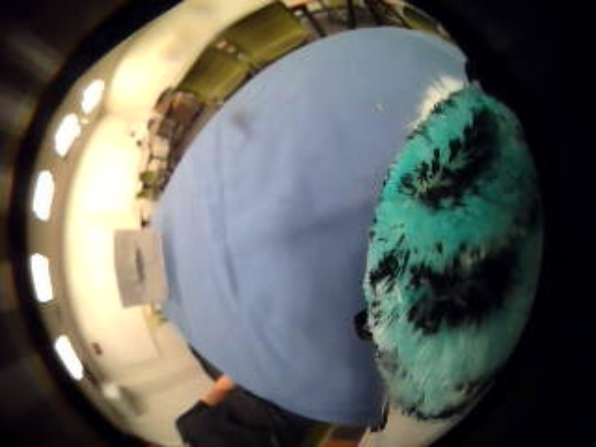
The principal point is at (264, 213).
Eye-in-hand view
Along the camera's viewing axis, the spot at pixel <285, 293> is 0.101 metres out.
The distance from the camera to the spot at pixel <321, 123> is 0.095 metres.
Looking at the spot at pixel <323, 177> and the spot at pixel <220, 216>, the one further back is the spot at pixel <220, 216>.
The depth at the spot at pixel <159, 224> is 0.402 metres.
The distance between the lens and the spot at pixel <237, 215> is 0.148 metres.
